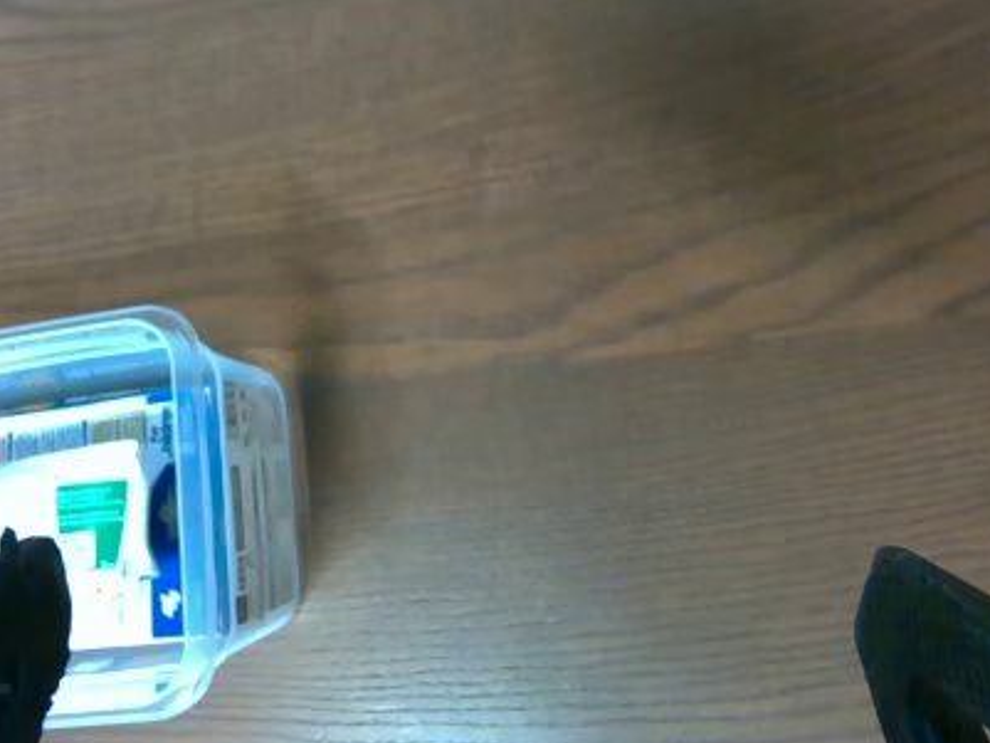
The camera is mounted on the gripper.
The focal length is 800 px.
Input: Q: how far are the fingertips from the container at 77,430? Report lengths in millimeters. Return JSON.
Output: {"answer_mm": 269}
